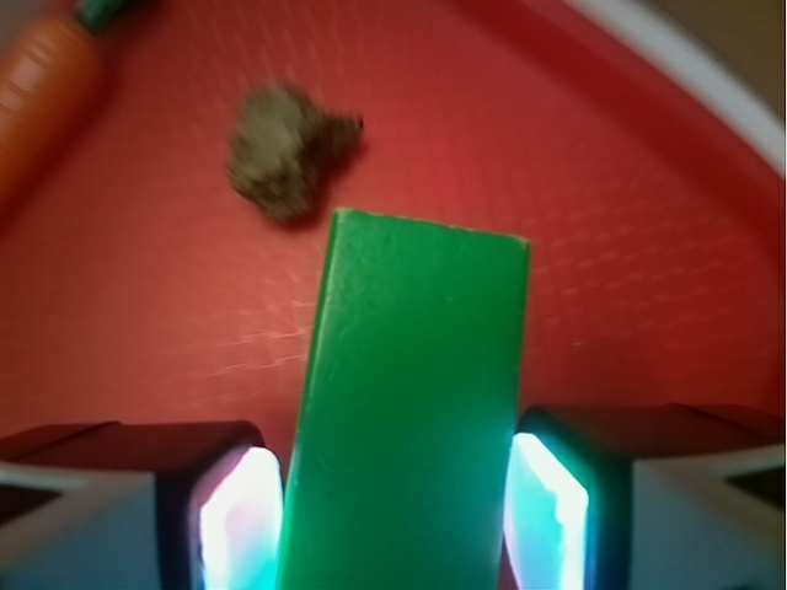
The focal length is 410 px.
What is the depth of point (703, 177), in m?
0.139
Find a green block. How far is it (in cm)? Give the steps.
Pixel: (413, 406)
Edge pixels: (302, 397), (516, 423)
Apparent span = √((516 − 302)² + (423 − 397)²) = 216 px
Actual span ≈ 3.9 cm
Distance from the camera = focal length × actual span / apparent span = 410 × 3.9 / 216 = 7.4 cm
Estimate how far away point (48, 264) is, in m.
0.132
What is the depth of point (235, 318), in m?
0.132
